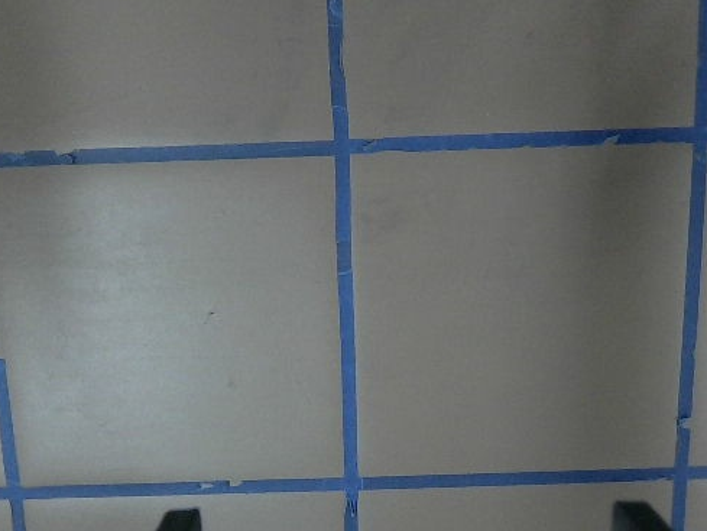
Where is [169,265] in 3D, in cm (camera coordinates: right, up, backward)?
(-12.6, 0.0, -46.1)

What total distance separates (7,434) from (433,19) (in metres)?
0.41

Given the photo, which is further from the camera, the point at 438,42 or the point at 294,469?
the point at 294,469

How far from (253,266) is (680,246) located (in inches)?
11.44

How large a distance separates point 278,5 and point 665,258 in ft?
1.01

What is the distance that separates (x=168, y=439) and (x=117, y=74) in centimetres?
25.4

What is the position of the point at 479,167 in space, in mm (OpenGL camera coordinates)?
(84, 65, -449)

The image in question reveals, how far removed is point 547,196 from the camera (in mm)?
452

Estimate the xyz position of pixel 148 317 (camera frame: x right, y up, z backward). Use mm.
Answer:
(-143, -36, -467)

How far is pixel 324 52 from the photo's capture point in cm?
43.8

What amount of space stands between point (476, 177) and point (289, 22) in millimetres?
157

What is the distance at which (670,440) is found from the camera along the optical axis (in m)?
0.48

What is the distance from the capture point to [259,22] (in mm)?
435

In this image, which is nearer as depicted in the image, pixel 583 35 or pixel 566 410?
pixel 583 35

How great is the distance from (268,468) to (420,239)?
19.8 cm

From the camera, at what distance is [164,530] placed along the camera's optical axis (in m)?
0.13

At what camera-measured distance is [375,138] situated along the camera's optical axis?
1.465ft

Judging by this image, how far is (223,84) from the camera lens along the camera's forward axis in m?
0.44

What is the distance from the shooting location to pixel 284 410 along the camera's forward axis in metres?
0.48

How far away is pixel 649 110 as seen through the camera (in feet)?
1.45
